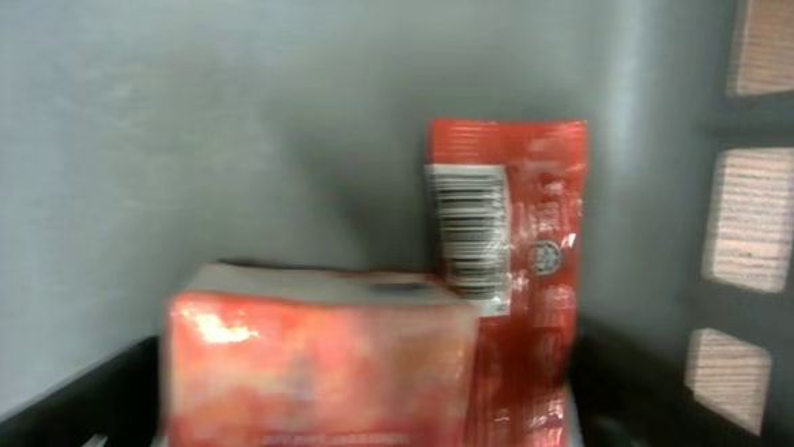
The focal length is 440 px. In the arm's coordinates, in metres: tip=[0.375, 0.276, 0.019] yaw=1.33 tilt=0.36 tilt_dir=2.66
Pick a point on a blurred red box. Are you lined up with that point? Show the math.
Blurred red box: at (322, 357)
Where the gripper would land: (365, 359)
Error right in the picture ≈ -0.009 m
Error up in the picture ≈ 0.010 m
Picture right, in the arm's axes = (cos(yaw), sin(yaw)) = (cos(1.33), sin(1.33)) = (0.238, 0.971)
Picture up, in the arm's axes = (-sin(yaw), cos(yaw)) = (-0.971, 0.238)
Move = error right · picture right + error up · picture up = -0.009 · (0.238, 0.971) + 0.010 · (-0.971, 0.238) = (-0.012, -0.006) m
New position = tip + move = (0.375, 0.276) + (-0.012, -0.006) = (0.363, 0.270) m
Distance to move = √((-0.012)² + (-0.006)²) = 0.013 m
Lined up (within 0.02 m)? 0.013 < 0.02, so yes
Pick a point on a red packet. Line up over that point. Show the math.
Red packet: at (512, 216)
Where the gripper would land: (365, 359)
Error right in the picture ≈ 0.029 m
Error up in the picture ≈ 0.032 m
Picture right, in the arm's axes = (cos(yaw), sin(yaw)) = (cos(1.33), sin(1.33)) = (0.238, 0.971)
Picture up, in the arm's axes = (-sin(yaw), cos(yaw)) = (-0.971, 0.238)
Move = error right · picture right + error up · picture up = 0.029 · (0.238, 0.971) + 0.032 · (-0.971, 0.238) = (-0.024, 0.036) m
New position = tip + move = (0.375, 0.276) + (-0.024, 0.036) = (0.351, 0.312) m
Distance to move = √((-0.024)² + 0.036²) = 0.043 m
Lined up before moving (within 0.02 m)? 0.043 ≥ 0.02, so no
